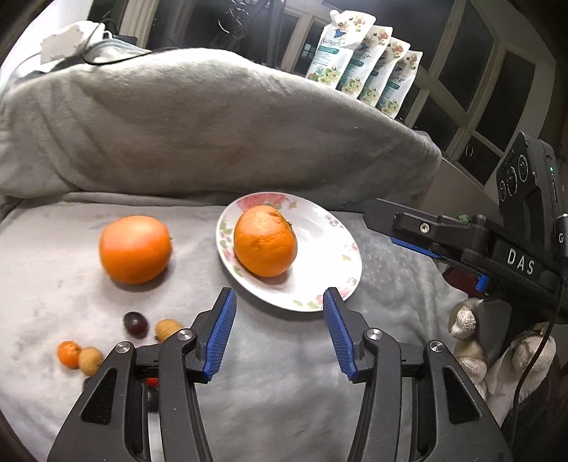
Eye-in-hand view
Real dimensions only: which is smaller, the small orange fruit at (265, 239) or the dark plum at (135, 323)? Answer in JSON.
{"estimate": "dark plum"}
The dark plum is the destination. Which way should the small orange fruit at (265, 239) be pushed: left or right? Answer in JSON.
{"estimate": "left"}
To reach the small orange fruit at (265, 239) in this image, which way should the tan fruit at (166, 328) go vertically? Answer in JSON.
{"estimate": "up"}
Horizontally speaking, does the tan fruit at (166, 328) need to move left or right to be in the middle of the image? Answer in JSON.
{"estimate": "right"}
